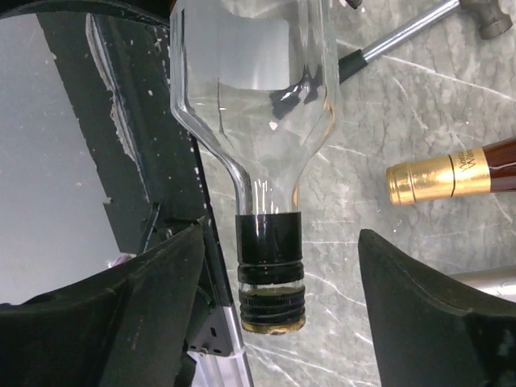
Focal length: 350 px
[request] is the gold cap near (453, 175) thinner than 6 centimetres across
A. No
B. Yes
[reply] B. Yes
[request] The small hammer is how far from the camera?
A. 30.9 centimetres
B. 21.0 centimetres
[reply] B. 21.0 centimetres
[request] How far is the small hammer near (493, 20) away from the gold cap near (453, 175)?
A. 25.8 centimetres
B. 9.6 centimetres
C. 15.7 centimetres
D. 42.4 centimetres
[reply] B. 9.6 centimetres
